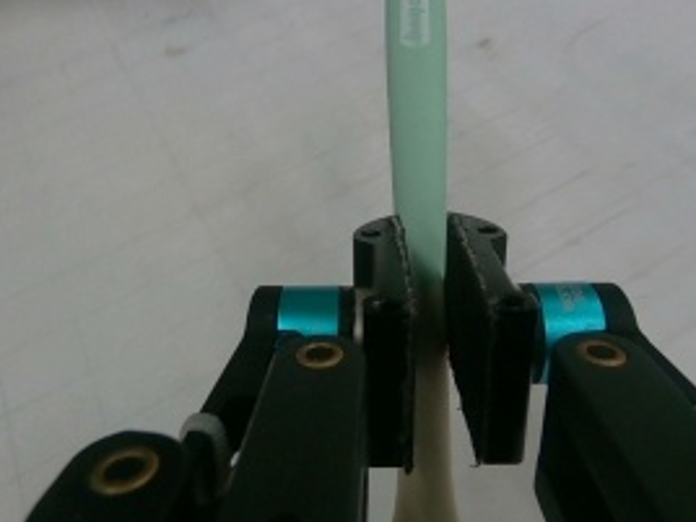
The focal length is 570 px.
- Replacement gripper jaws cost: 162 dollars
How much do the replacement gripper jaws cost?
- The replacement gripper jaws cost 162 dollars.
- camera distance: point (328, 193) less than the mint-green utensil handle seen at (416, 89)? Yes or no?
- No
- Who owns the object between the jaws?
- Can't tell from the photo.
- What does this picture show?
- It shows a black robotic gripper with a long mint-green and beige object between its jaws, over a light grey surface.
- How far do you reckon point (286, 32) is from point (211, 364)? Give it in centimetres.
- Approx. 16.4 cm
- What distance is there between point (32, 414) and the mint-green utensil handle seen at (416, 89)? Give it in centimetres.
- Approx. 13.9 cm
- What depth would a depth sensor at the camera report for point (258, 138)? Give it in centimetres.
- Approx. 21.6 cm
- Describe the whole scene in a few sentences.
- Two black gripper jaws reach in from the bottom of the view, with shiny teal parts and brass-colored rings on their joints. Between them is a long, slim object that is mint green toward the top and beige toward the bottom. Behind everything is a plain, pale grey surface with faint lines and smudges.
